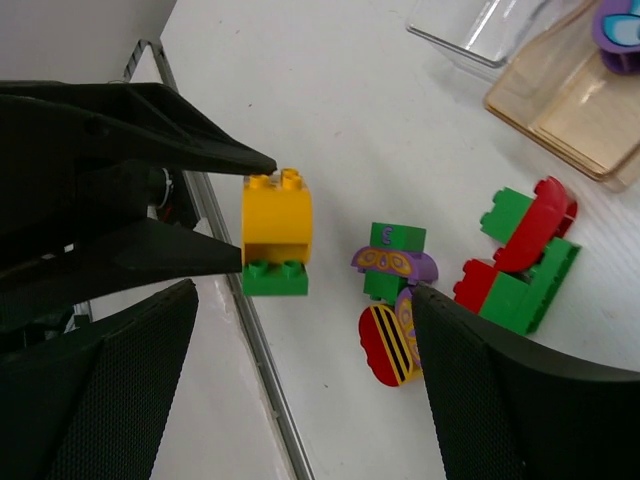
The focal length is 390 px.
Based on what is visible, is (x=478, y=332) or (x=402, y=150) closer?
(x=478, y=332)

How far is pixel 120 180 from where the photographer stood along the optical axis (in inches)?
8.35

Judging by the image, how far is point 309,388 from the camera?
0.395 metres

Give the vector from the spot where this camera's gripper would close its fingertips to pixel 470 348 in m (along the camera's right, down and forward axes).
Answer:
(0.042, 0.008, -0.057)

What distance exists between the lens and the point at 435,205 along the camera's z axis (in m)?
0.311

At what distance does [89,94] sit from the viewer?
17.2 centimetres

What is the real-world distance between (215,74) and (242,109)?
0.098 metres

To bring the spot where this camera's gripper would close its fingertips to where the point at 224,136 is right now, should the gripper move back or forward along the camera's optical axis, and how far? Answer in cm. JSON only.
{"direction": "forward", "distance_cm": 5.1}

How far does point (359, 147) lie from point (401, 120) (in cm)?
4.8

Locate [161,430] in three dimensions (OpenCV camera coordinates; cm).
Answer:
(-4.9, 5.7, 11.9)

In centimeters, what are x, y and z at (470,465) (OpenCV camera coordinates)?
(3.6, 5.2, 9.2)

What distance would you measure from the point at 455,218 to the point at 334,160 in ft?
0.460

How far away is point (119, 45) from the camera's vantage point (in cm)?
72.6

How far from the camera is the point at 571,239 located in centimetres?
24.5

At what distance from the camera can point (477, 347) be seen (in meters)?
0.088

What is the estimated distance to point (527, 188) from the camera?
10.41 inches

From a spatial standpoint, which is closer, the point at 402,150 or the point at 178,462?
the point at 402,150

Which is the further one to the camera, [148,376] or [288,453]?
[288,453]

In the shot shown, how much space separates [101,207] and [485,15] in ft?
0.970

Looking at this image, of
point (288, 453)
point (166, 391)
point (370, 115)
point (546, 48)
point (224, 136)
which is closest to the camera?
point (166, 391)

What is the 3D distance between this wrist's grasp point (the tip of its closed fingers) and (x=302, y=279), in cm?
3.8

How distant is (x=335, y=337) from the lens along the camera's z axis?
0.374m

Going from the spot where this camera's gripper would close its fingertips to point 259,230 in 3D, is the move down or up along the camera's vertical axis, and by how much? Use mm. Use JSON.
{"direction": "up", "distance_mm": 23}

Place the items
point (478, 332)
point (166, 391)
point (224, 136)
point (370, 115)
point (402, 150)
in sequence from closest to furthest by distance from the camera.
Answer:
point (478, 332), point (166, 391), point (224, 136), point (402, 150), point (370, 115)

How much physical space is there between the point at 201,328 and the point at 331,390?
23.8 cm

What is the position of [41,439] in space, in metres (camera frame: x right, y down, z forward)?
(-0.049, 0.034, 0.068)

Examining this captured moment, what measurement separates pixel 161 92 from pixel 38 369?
0.174 metres
